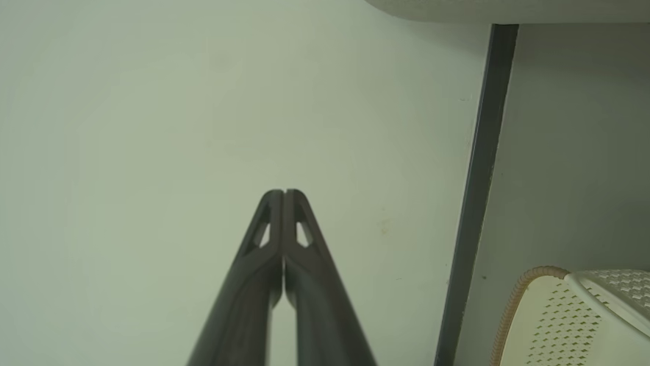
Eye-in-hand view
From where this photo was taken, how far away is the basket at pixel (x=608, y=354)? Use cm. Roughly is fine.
48 cm

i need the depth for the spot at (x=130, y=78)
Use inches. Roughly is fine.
19 in

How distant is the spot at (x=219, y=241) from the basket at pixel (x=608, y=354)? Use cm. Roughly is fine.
59 cm

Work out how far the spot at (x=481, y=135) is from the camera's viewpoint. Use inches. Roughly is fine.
25 in

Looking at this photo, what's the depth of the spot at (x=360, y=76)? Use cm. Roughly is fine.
55 cm

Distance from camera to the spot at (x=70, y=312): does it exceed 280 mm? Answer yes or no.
yes

